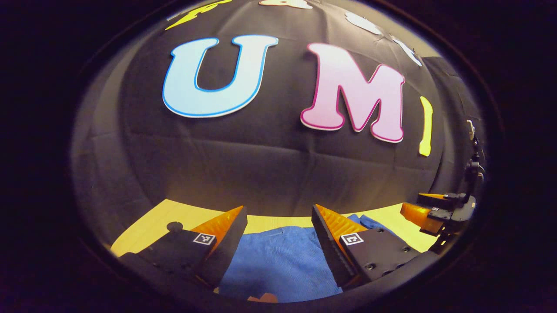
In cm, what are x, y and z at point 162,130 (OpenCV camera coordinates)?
(-34.2, -9.4, 30.0)

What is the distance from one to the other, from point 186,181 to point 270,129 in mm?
318

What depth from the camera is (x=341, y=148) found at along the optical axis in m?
0.340

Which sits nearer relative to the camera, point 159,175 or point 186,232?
point 186,232

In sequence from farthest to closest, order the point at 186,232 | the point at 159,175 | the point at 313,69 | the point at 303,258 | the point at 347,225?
the point at 159,175, the point at 313,69, the point at 303,258, the point at 347,225, the point at 186,232

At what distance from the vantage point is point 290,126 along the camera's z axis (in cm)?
31.9

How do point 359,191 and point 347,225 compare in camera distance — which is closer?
point 347,225

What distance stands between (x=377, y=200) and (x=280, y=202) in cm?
38.6

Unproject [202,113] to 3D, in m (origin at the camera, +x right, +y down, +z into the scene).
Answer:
(-0.188, -0.126, 0.293)

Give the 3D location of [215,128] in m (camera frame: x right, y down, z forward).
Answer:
(-0.155, -0.083, 0.312)

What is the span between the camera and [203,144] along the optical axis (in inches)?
12.82

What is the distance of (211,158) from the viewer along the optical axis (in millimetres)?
341

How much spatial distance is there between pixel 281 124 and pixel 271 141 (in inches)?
2.03

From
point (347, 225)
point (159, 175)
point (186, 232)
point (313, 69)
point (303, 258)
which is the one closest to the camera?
point (186, 232)

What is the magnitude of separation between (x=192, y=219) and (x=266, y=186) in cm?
25.7

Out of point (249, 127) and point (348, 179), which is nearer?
point (249, 127)

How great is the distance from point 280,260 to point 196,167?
13.71 inches

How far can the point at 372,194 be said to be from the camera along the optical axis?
40.7 cm

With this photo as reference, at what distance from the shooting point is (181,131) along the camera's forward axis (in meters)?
0.307

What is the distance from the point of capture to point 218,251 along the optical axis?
0.202ft

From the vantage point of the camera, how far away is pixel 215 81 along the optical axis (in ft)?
0.887

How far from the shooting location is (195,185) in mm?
372

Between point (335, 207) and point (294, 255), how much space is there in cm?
24.8
